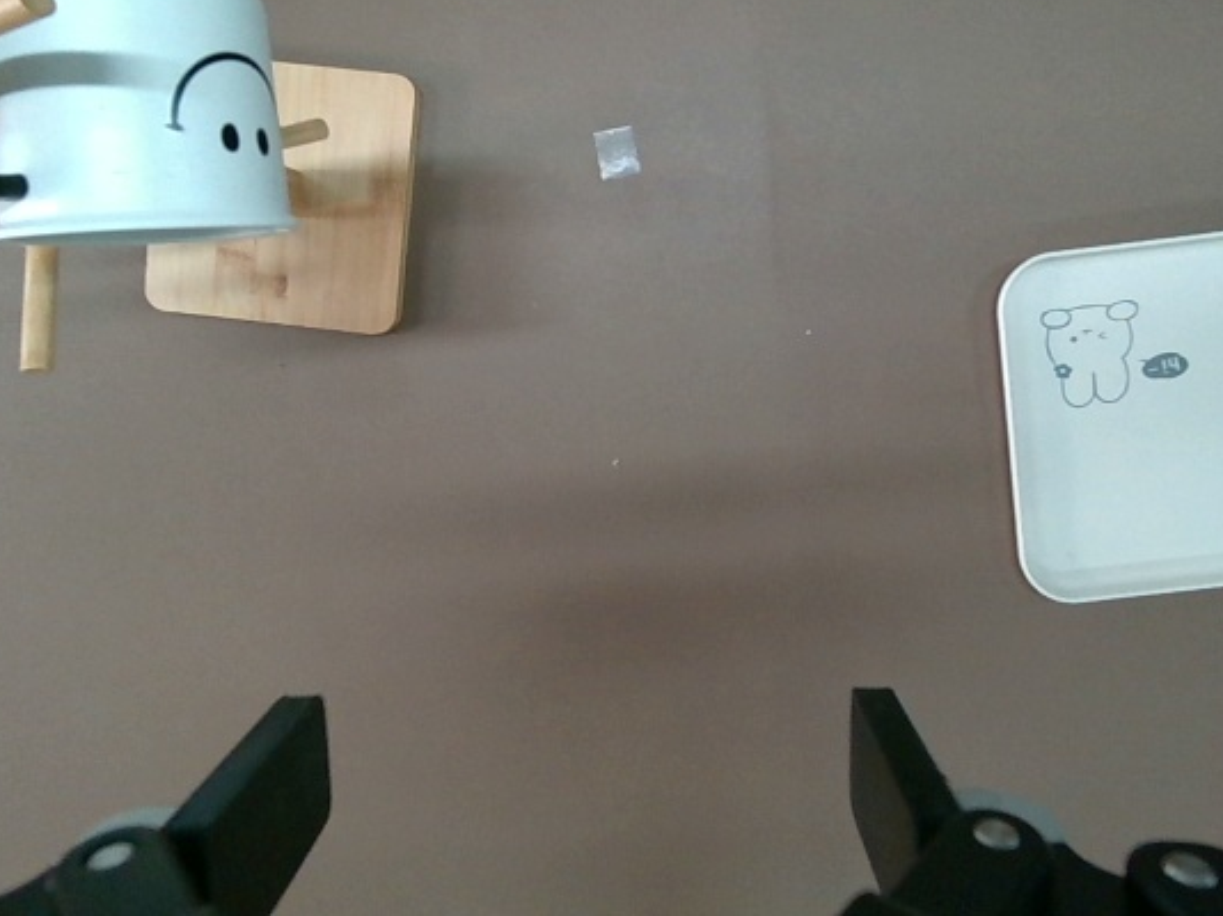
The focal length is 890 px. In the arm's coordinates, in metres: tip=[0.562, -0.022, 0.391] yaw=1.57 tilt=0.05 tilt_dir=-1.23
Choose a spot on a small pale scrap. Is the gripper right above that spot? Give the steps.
Small pale scrap: pixel (624, 154)
Where the gripper would land: (663, 409)
Offset right in the picture: about -0.021 m
Offset up in the picture: about 0.158 m
Picture right, in the arm's axes = (cos(yaw), sin(yaw)) = (cos(1.57), sin(1.57)) = (0.001, 1.000)
Picture up, in the arm's axes = (-sin(yaw), cos(yaw)) = (-1.000, 0.001)
Move = offset right * picture right + offset up * picture up = -0.021 * (0.001, 1.000) + 0.158 * (-1.000, 0.001) = (-0.158, -0.021) m
Goal = tip + move = (0.562, -0.022) + (-0.158, -0.021) = (0.404, -0.043) m
Length of the move = sqrt((-0.158)^2 + (-0.021)^2) = 0.159 m
Lined up (within 0.02 m)? 0.159 >= 0.02, so no
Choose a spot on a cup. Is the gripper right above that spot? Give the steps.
Cup: pixel (129, 92)
Where the gripper would land: (663, 409)
Offset right in the picture: about -0.150 m
Offset up in the picture: about 0.140 m
Picture right, in the arm's axes = (cos(yaw), sin(yaw)) = (cos(1.57), sin(1.57)) = (0.001, 1.000)
Picture up, in the arm's axes = (-sin(yaw), cos(yaw)) = (-1.000, 0.001)
Move = offset right * picture right + offset up * picture up = -0.150 * (0.001, 1.000) + 0.140 * (-1.000, 0.001) = (-0.140, -0.150) m
Goal = tip + move = (0.562, -0.022) + (-0.140, -0.150) = (0.422, -0.172) m
Length of the move = sqrt((-0.140)^2 + (-0.150)^2) = 0.205 m
Lined up (within 0.02 m)? 0.205 >= 0.02, so no
